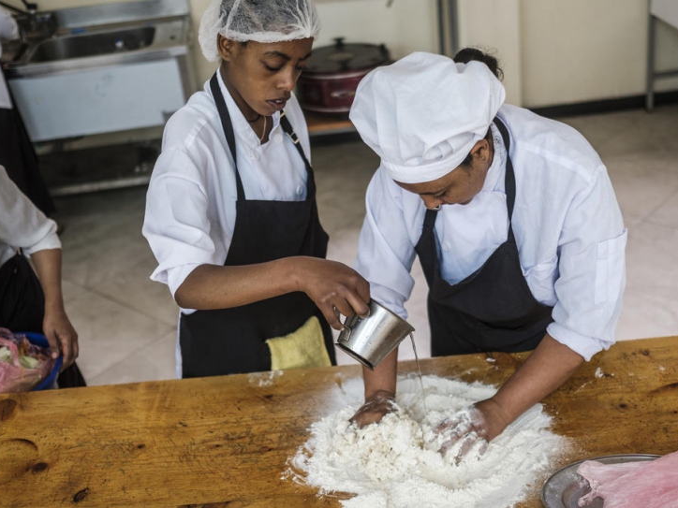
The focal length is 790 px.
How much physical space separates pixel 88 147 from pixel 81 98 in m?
1.21

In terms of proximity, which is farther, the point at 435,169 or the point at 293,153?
the point at 293,153

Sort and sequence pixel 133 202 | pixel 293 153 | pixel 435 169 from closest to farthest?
pixel 435 169 < pixel 293 153 < pixel 133 202

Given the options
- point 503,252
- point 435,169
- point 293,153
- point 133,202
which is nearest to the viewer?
point 435,169

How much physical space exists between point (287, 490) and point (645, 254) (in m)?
2.51

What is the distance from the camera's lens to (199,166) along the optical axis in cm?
161

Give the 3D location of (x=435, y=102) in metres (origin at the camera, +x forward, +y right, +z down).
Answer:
(1.27, 0.16, -0.25)

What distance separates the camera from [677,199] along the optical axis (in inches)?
149

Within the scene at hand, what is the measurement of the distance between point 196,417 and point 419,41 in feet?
11.6

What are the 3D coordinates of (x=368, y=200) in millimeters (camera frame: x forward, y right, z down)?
(1617, 61, -109)

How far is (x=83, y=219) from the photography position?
175 inches

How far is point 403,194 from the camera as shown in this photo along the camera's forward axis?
1.56m

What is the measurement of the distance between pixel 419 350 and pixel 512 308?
54.8 inches

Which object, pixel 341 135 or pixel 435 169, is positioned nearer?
pixel 435 169

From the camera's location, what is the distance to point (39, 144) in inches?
187

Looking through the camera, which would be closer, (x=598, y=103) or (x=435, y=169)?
(x=435, y=169)

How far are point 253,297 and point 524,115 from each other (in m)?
0.62

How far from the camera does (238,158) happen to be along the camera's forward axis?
174cm

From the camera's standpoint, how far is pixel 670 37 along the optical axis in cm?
463

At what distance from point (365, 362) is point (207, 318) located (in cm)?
57

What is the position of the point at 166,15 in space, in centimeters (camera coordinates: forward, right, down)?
(440, -95, -131)

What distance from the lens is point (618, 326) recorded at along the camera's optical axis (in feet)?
9.76

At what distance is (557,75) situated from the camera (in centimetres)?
472
